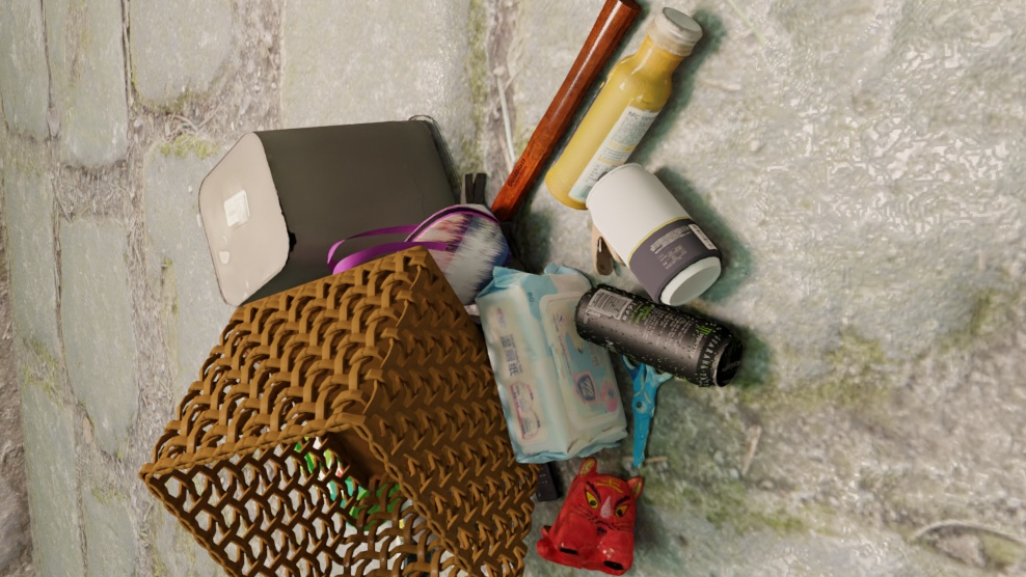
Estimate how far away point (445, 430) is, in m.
0.977
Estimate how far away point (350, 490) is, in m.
1.158
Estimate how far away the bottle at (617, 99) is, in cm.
80.9
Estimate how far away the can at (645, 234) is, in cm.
79.0
